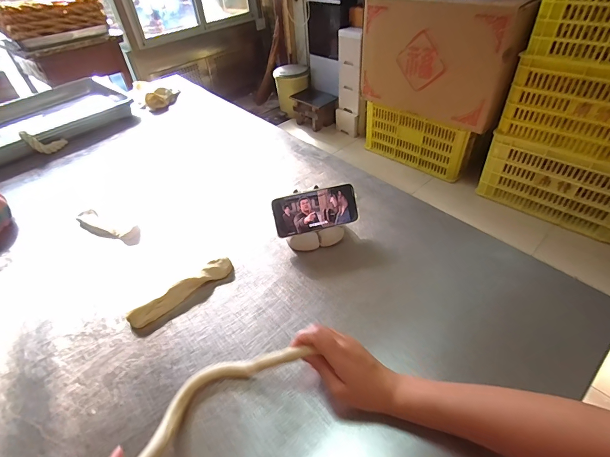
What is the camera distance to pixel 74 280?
592 mm

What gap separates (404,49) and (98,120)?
1.333 m

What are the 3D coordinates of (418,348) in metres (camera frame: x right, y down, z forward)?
(0.160, 0.170, 0.472)

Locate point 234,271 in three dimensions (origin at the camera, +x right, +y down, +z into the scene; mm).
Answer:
(-124, 75, 587)

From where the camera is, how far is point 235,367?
1.457 feet

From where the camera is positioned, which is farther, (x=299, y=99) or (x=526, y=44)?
(x=299, y=99)

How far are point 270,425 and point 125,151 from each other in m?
0.863

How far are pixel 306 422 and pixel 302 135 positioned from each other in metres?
2.098

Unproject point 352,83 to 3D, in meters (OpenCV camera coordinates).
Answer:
(0.297, -0.906, 2.088)

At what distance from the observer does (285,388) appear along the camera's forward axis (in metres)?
0.437

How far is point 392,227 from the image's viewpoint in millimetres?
642

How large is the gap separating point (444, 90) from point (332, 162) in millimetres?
1051

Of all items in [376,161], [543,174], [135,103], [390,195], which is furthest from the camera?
[376,161]

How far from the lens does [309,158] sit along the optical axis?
845 mm

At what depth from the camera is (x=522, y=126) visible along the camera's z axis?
4.863ft

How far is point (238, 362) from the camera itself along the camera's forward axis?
44.6cm

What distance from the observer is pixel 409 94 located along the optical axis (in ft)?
5.535

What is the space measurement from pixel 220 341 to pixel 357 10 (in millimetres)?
2125

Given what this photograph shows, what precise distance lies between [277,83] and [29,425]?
2380 mm

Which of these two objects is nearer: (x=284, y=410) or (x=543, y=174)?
(x=284, y=410)

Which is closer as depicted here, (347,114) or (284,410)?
(284,410)

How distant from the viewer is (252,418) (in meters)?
0.411

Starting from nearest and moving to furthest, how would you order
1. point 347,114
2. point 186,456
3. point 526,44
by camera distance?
point 186,456
point 526,44
point 347,114
